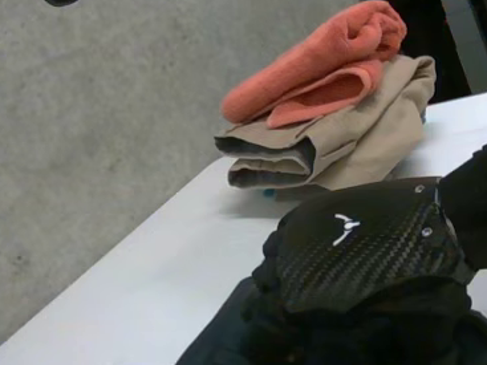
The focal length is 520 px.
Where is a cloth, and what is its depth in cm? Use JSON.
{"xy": [321, 74], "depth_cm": 59.4}
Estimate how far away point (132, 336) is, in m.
0.532
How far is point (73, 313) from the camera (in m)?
0.651
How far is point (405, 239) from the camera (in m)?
0.248
